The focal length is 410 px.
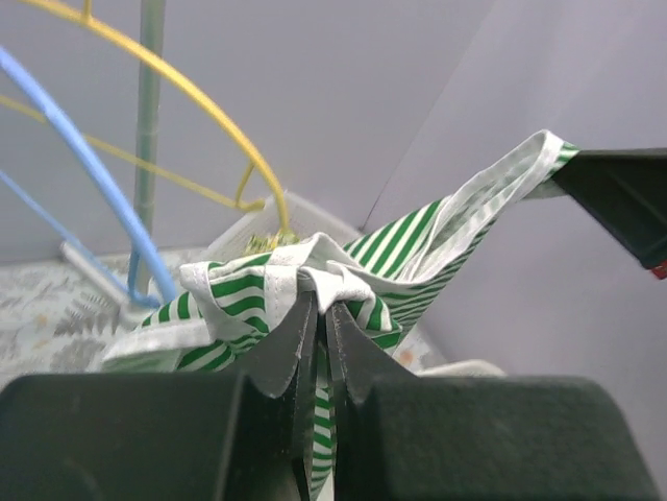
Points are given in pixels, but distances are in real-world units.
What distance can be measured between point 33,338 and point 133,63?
0.42 metres

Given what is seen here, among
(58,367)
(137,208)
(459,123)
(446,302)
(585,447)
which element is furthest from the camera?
(446,302)

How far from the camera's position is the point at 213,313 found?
6.59 inches

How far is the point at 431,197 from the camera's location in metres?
0.92

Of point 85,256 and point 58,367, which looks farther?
point 85,256

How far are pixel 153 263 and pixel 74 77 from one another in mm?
435

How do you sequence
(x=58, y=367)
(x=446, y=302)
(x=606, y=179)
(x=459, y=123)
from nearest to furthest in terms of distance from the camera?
(x=606, y=179), (x=58, y=367), (x=459, y=123), (x=446, y=302)

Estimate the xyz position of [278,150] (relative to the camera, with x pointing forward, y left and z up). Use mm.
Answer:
(803, 91, 203)

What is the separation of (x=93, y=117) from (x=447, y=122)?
0.67 metres

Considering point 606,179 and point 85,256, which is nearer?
point 606,179

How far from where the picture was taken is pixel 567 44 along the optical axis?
669 mm

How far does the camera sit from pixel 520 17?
28.55 inches

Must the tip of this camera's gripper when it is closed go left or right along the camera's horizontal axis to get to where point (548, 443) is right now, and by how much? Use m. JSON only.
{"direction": "right", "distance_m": 0.018}

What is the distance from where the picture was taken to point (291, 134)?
78.8cm

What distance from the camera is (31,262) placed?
684mm

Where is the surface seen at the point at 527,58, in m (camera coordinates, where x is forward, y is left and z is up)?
(0.723, -0.362, 0.349)

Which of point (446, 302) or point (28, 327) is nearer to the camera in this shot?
point (28, 327)

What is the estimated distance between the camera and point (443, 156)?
0.89m

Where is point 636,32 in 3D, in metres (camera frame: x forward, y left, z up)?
(0.595, -0.457, 0.325)

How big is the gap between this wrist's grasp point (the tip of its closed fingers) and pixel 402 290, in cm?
7.0

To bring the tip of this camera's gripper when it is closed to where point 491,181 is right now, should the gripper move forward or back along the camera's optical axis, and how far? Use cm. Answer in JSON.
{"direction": "forward", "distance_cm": 10.6}

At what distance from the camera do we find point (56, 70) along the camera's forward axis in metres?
0.53

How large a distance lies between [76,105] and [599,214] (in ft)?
2.09

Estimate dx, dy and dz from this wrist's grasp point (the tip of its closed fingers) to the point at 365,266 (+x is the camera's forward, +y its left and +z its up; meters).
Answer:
(0.063, -0.022, 0.012)

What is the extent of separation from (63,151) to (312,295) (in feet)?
2.07

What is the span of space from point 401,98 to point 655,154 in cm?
67.9

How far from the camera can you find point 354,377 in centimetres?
7.6
